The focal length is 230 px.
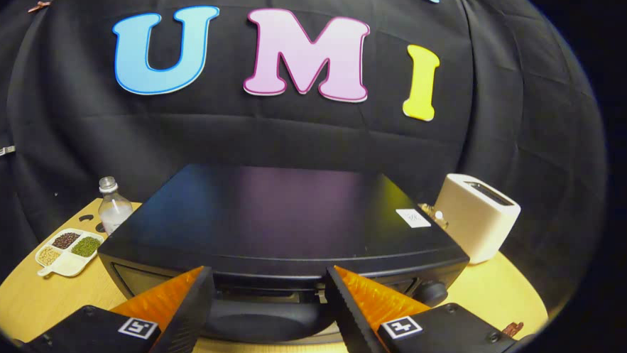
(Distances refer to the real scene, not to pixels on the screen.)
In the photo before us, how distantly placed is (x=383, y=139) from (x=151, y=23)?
808 millimetres

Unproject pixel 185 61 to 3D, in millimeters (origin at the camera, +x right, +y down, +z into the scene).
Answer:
(-315, -352, 469)

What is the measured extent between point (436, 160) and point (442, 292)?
786 millimetres

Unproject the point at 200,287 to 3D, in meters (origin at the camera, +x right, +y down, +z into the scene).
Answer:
(-0.056, 0.067, 0.098)

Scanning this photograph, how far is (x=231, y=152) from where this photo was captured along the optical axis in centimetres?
59.8

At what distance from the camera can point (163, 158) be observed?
539mm

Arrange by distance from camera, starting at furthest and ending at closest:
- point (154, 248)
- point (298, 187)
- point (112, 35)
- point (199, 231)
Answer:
point (112, 35) > point (298, 187) > point (199, 231) > point (154, 248)

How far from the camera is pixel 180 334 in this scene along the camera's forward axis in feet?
0.197

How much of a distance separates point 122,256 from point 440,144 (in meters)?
0.967

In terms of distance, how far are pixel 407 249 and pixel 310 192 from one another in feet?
0.420

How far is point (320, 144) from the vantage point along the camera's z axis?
66.4 cm

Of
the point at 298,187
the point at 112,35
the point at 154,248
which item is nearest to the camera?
the point at 154,248

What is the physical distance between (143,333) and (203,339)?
0.231 metres

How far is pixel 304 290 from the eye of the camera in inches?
5.37

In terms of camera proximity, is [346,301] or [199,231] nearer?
[346,301]

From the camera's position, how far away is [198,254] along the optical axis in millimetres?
135

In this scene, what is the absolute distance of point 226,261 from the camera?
0.135 m

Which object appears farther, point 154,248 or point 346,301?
point 154,248

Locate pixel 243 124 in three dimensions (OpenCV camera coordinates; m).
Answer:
(-0.180, -0.159, 0.583)

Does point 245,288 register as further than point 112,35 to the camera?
No

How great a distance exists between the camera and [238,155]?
606mm

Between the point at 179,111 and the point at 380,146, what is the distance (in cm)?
60.8

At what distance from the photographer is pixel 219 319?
10.6cm
